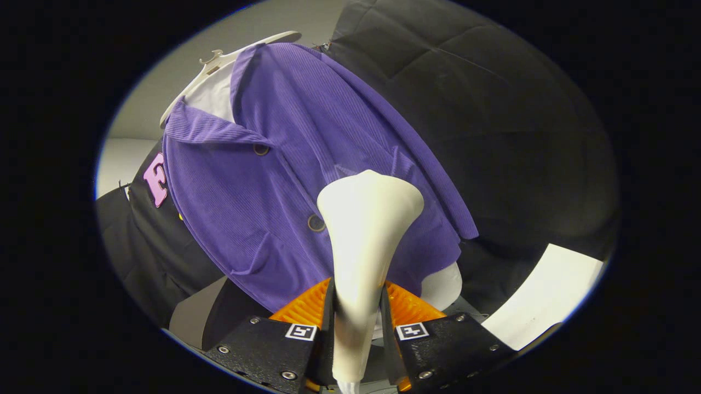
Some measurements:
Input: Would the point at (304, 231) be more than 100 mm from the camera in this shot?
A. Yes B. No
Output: A. Yes
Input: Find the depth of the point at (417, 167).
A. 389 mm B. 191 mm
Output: B. 191 mm
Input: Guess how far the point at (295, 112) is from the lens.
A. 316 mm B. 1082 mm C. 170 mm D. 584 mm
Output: C. 170 mm
